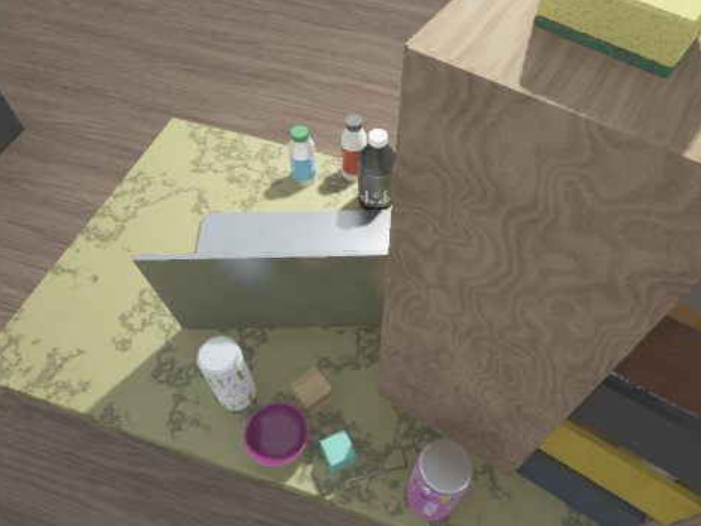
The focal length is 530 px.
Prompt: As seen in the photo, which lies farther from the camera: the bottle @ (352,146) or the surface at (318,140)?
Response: surface at (318,140)

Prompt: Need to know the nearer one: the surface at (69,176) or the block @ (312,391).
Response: block @ (312,391)

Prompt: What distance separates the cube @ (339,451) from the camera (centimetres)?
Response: 68.3

